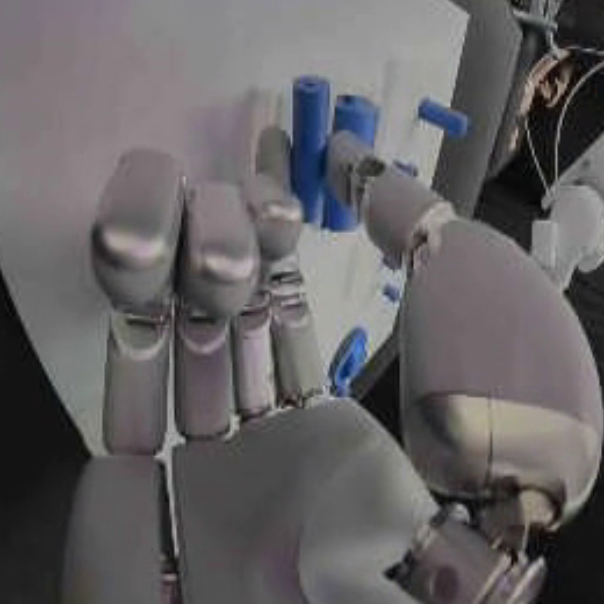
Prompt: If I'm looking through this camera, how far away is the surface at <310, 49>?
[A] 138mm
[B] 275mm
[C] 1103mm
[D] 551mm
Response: [A] 138mm

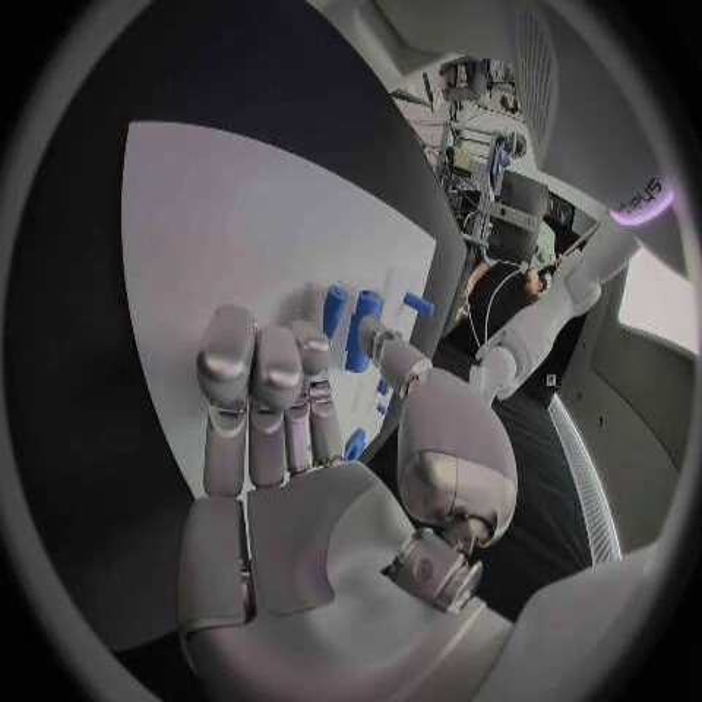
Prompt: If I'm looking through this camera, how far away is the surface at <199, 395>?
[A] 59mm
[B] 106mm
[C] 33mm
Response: [B] 106mm

